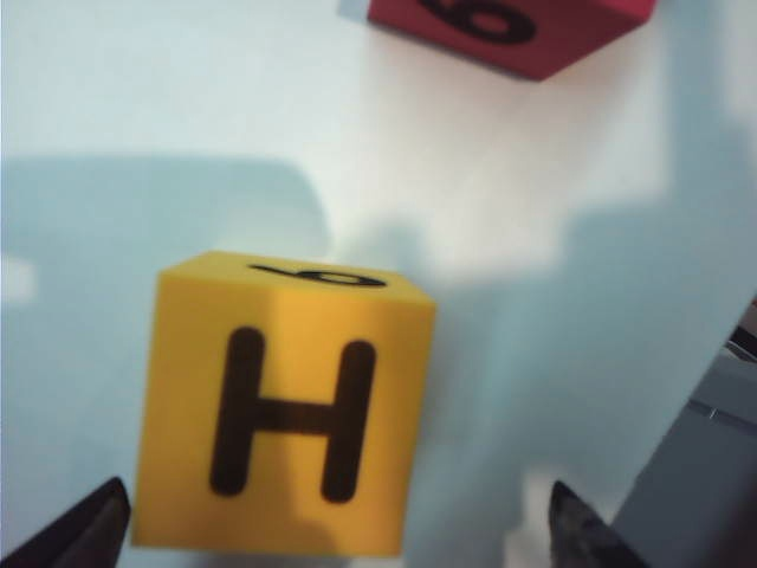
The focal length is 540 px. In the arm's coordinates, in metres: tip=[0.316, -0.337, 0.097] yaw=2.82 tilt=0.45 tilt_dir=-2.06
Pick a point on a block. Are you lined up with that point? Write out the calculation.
Block: pixel (288, 363)
Going straight down, the gripper lands at: (336, 478)
Error right in the image ≈ -0.009 m
Error up in the image ≈ 0.022 m
Image right, in the arm's axes = (cos(yaw), sin(yaw)) = (cos(2.82), sin(2.82)) = (-0.949, 0.316)
Image up, in the arm's axes = (-sin(yaw), cos(yaw)) = (-0.316, -0.949)
Move = error right × image right + error up × image up = -0.009 × (-0.949, 0.316) + 0.022 × (-0.316, -0.949) = (0.002, -0.024) m
Target = tip + move = (0.316, -0.337) + (0.002, -0.024) = (0.318, -0.361) m
Length of the move = √(0.002² + (-0.024)²) = 0.024 m
Lined up (within 0.02 m)? 0.024 ≥ 0.02, so no
